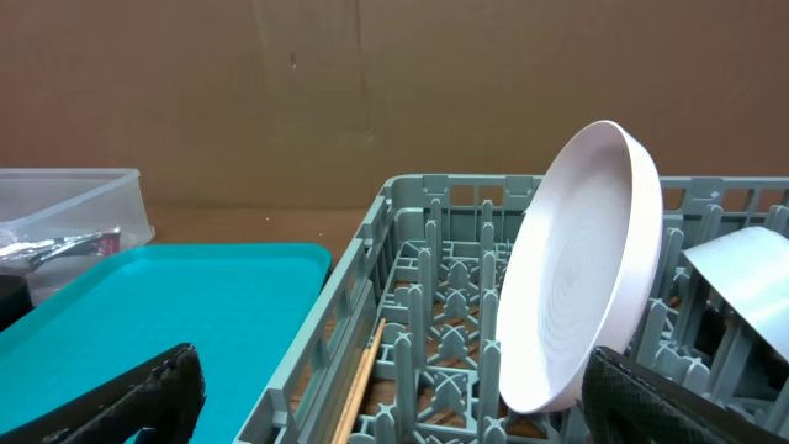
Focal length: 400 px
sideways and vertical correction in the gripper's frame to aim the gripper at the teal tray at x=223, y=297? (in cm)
left: 18.9 centimeters, then down: 19.3 centimeters
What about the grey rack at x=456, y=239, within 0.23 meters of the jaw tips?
no
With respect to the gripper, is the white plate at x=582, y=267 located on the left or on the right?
right
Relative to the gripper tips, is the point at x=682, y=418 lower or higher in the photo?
lower
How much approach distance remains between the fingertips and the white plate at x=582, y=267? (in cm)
15.0 centimeters
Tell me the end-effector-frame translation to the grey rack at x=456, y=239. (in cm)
right: 7.8 centimeters, then down: 15.4 centimeters, then forward: 36.5 centimeters
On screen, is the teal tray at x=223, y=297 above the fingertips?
yes
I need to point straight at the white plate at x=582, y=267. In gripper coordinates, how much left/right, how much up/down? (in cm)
right: 12.2 centimeters, then down: 6.3 centimeters
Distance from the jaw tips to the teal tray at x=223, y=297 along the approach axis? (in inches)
11.7 inches
